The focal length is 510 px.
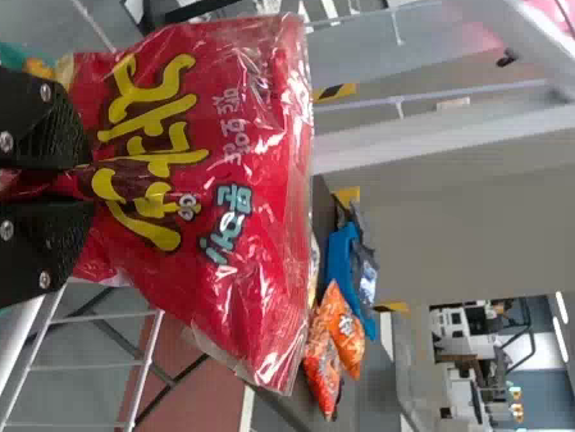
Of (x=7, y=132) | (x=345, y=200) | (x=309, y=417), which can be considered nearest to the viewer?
(x=7, y=132)

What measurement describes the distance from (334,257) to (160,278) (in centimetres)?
128.9

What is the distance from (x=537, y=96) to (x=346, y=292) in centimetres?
122.3

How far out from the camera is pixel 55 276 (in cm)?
14.2

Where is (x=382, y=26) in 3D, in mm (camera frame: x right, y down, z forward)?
(423, -849, 2222)

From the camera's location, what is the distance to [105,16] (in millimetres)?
1946

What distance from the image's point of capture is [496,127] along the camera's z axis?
0.766 feet

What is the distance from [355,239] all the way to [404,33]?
108.0cm

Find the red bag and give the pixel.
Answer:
(220,172)

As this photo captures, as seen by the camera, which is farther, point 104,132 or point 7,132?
point 104,132

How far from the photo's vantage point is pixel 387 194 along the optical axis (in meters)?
1.90

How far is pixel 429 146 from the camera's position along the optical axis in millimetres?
246

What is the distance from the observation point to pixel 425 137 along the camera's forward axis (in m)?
0.24

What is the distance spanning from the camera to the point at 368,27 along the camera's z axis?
2259 mm

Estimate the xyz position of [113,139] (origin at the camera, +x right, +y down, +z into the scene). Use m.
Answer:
(-0.056, -0.025, 0.159)

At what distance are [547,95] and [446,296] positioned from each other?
2.19 metres

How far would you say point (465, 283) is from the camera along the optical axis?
2219 millimetres

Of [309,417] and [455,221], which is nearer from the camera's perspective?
[309,417]
